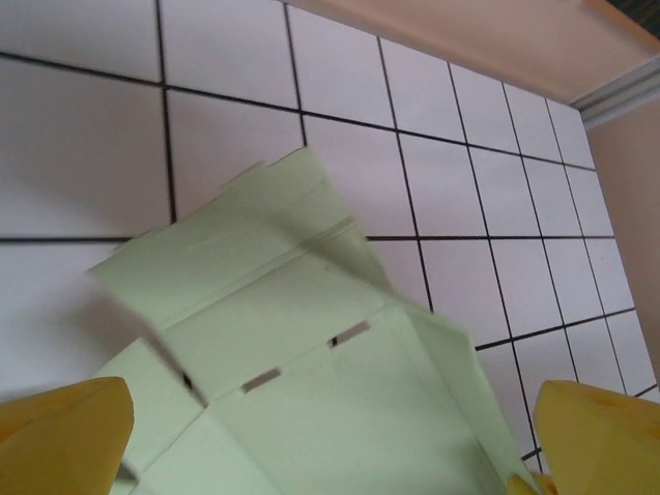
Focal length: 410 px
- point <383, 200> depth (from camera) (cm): 33.9
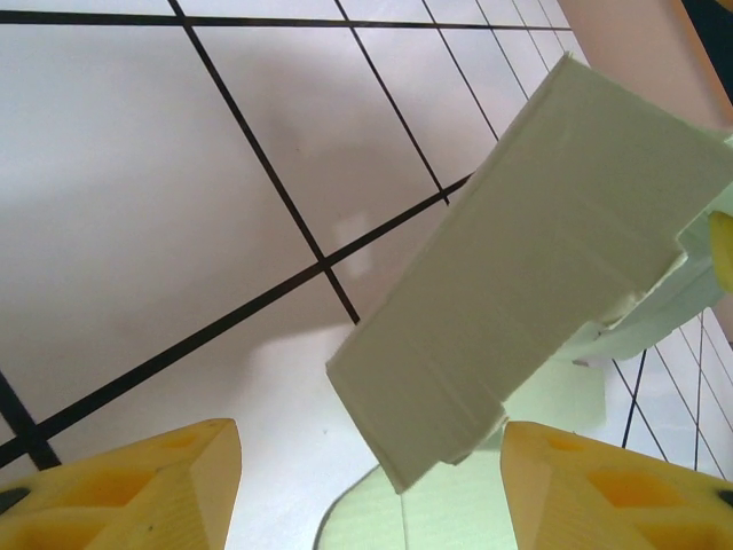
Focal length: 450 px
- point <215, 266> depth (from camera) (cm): 13.9
